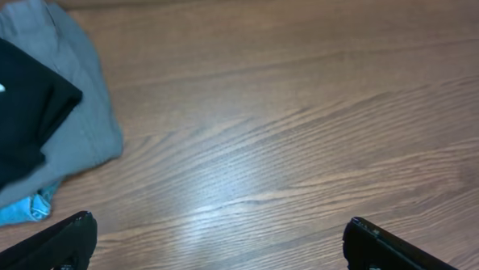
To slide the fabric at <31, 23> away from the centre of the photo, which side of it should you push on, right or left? right
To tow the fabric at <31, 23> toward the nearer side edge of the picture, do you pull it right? no
